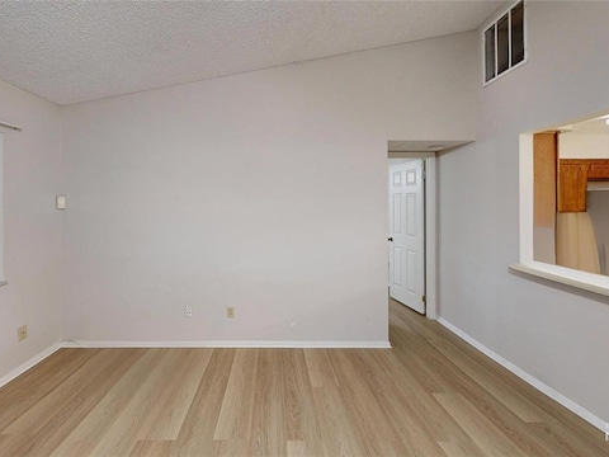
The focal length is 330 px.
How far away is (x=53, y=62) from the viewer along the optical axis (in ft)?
7.50

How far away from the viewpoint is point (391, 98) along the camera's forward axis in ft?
10.9

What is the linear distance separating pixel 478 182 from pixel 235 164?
2.38 m

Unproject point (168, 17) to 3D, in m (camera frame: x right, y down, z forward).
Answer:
(-0.92, -1.42, 2.12)

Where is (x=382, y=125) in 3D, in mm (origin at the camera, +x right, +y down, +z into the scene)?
(744, -1014, 3307)

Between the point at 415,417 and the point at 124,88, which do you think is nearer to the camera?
the point at 415,417

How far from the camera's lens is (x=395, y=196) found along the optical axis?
485 centimetres

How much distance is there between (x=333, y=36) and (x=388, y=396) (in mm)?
2925

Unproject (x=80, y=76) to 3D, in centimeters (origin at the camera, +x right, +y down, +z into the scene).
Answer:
(-188, -127, 257)

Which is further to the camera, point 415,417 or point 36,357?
point 36,357

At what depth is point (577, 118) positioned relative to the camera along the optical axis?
2374mm

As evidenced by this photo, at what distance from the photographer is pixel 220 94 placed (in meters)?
3.18

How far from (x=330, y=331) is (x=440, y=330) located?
134 cm

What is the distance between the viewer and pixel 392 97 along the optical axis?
3.31m

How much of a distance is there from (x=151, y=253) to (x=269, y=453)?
7.02 ft

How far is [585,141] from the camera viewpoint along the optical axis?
144 inches

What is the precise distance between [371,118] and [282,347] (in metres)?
2.42

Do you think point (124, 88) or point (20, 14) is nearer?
point (20, 14)

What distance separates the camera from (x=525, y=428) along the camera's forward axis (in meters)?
2.18

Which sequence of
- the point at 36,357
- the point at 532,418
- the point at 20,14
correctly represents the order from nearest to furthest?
the point at 20,14 < the point at 532,418 < the point at 36,357

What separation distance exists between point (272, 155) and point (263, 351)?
1.92m

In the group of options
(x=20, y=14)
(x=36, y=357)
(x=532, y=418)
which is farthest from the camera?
(x=36, y=357)

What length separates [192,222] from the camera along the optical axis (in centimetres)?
318
